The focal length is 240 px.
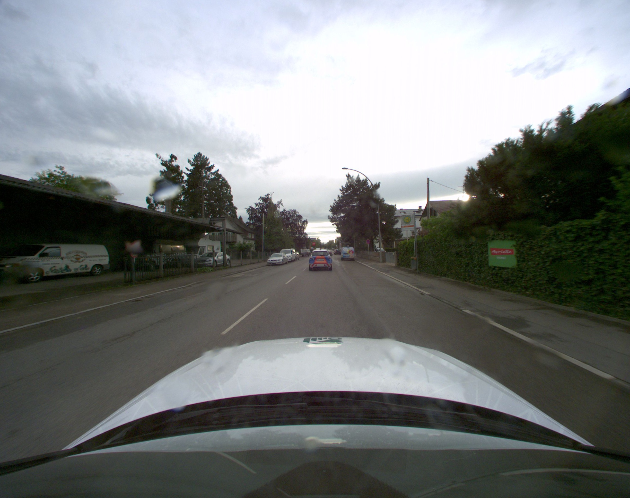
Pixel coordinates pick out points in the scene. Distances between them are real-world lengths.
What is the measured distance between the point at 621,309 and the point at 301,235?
64781mm

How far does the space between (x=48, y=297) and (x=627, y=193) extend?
15.9 m

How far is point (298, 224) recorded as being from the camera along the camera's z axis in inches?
2653

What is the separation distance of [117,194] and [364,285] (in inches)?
2078

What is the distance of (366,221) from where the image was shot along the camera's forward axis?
3644 centimetres

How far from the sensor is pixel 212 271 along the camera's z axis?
18.1 meters

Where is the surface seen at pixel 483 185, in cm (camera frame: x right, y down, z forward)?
(555, -207, 799)

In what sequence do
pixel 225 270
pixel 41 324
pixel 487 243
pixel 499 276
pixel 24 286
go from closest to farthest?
pixel 41 324 < pixel 499 276 < pixel 487 243 < pixel 24 286 < pixel 225 270

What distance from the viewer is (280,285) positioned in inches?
404

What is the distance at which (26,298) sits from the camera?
8.19m

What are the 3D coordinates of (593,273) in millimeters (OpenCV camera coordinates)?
(5481, 507, 4709)

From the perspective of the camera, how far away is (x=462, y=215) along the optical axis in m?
9.33

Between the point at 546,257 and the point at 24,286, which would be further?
the point at 24,286

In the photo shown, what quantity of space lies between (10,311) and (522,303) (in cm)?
1391

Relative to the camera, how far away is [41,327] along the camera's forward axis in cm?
558

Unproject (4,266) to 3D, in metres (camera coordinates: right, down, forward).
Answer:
(-14.24, 0.83, 10.64)

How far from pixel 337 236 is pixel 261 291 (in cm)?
6318

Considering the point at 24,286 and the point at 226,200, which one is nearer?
the point at 24,286

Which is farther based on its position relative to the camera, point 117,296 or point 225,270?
point 225,270

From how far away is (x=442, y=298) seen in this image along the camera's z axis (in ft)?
22.8

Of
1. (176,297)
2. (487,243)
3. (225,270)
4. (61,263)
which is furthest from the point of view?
(225,270)

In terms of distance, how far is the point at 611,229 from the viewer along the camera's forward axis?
14.3 feet

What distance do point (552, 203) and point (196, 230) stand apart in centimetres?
3046
